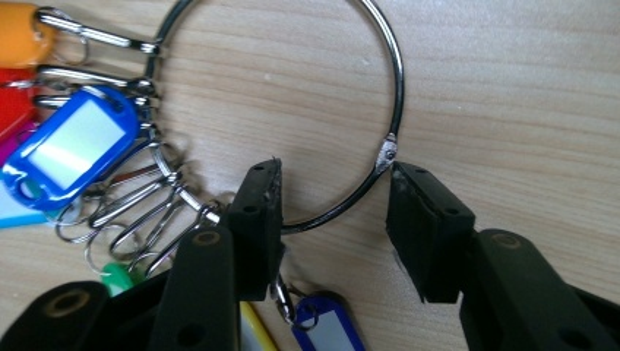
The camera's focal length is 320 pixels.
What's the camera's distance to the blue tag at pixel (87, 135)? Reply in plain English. The scene depth at the blue tag at pixel (87, 135) is 10.0 cm.
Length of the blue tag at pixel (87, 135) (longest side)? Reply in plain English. The real-world length of the blue tag at pixel (87, 135) comes to approximately 4.8 cm.
